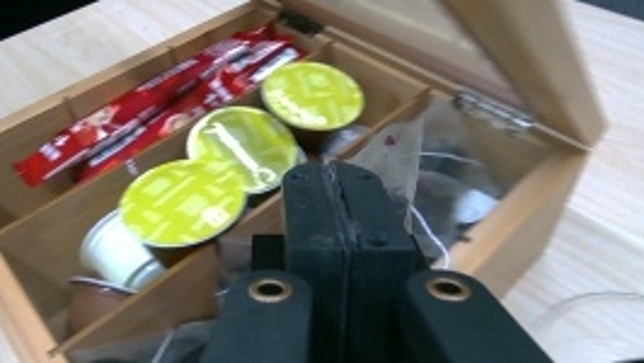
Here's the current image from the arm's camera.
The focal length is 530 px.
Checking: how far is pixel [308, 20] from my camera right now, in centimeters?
32.0 centimeters.
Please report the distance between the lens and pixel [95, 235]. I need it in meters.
0.235 meters.
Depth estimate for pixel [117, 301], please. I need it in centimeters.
21.0 centimeters.
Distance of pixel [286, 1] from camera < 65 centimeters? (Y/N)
Y.
